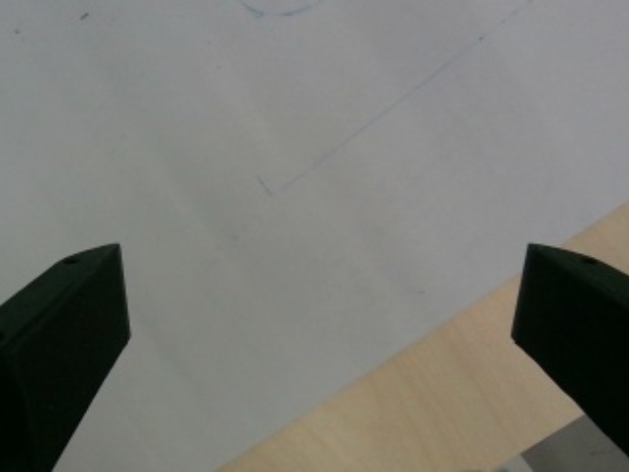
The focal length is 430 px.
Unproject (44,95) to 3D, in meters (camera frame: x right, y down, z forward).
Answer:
(-0.182, -0.095, 0.273)

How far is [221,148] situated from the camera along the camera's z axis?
0.289 meters

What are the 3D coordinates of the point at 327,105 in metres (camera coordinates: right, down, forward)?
(0.008, -0.089, 0.292)

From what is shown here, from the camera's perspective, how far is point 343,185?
0.299m

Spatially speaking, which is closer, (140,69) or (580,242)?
(140,69)

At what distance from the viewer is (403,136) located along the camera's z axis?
29.8cm

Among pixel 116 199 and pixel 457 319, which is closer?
pixel 116 199

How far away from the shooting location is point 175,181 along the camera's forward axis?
0.289 metres

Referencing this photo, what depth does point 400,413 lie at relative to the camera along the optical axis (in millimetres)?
322

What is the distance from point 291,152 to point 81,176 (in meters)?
0.146

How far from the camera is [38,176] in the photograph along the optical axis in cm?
27.9

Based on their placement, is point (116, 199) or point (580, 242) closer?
point (116, 199)

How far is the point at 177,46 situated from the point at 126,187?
0.101 meters

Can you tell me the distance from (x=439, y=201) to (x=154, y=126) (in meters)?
0.203

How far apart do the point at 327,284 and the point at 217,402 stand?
12.0 centimetres

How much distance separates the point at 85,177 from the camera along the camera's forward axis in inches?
11.10

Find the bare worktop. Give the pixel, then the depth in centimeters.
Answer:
[453,392], 32.2 centimeters

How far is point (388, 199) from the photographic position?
30.3 centimetres
